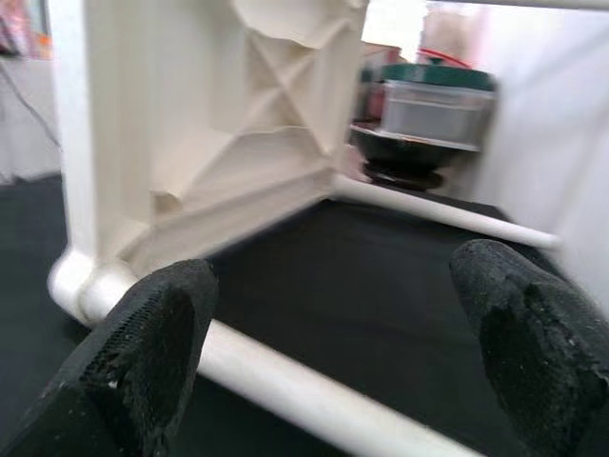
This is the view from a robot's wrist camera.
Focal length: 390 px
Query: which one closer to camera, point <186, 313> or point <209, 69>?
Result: Of point <186, 313> and point <209, 69>, the camera is closer to point <186, 313>.
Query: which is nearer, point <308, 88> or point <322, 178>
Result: Comparing point <308, 88> with point <322, 178>, the nearer to the camera is point <308, 88>.
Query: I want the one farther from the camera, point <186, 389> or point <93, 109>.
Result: Of the two, point <186, 389> and point <93, 109>, the farther is point <93, 109>.
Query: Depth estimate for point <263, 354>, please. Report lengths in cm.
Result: From the viewpoint of this photo, point <263, 354> is 22.9 cm away.
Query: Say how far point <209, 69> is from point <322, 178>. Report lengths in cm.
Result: The distance of point <209, 69> from point <322, 178> is about 34.3 cm.
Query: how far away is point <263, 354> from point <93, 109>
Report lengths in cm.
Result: In the real scene, point <93, 109> and point <263, 354> are separated by 18.3 cm, point to point.
